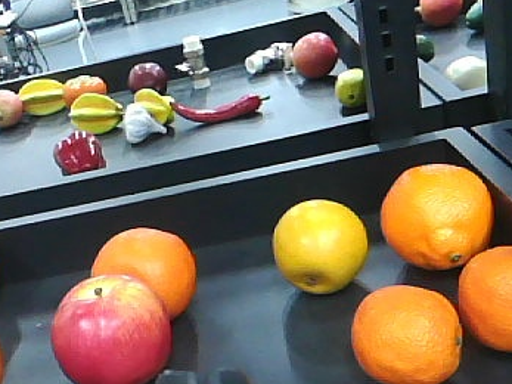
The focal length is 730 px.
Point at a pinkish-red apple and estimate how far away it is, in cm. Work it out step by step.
Position in the image: (112, 331)
Edges: (58, 360), (164, 307)
Size in pixels = √((164 − 58)² + (360 − 307)²) = 119 px
Real size ≈ 9.2 cm
Depth = focal length × real size ÷ size in pixels = 730 × 9.2 ÷ 119 = 56.4 cm
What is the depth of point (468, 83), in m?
0.923
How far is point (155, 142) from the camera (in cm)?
120.2
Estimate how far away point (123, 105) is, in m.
1.438
